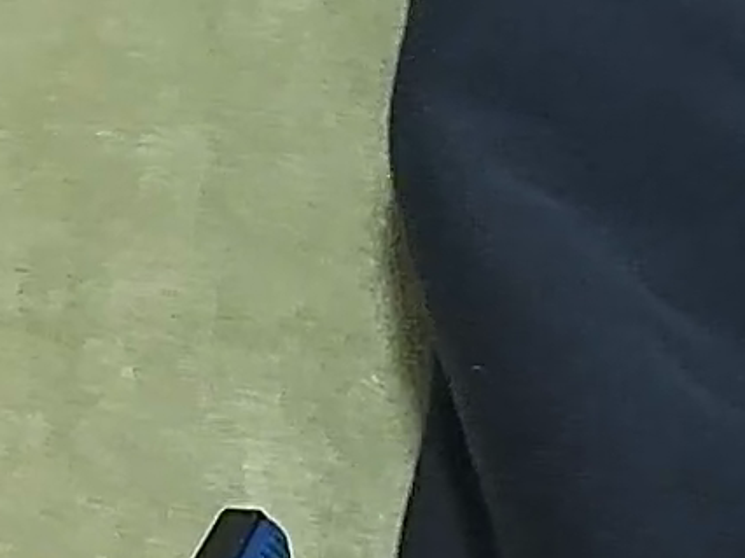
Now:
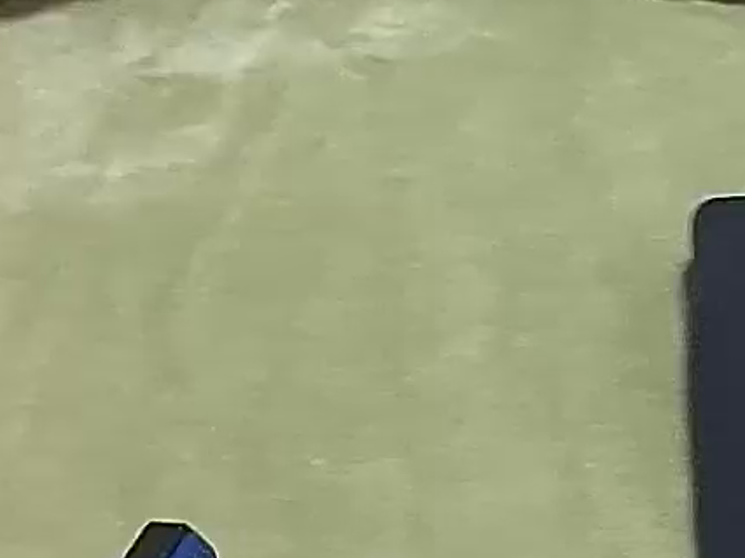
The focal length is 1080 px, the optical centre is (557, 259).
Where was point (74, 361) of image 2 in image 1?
out of view
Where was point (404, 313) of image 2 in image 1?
out of view
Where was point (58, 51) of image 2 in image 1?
out of view
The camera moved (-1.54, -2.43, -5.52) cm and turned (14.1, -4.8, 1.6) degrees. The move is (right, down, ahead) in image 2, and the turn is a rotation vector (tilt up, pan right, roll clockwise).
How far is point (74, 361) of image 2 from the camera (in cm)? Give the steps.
In image 1: out of view, so can't triangulate
Depth ≈ 31.7 cm
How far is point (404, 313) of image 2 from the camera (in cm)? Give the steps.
In image 1: out of view, so can't triangulate
Depth ≈ 33.1 cm
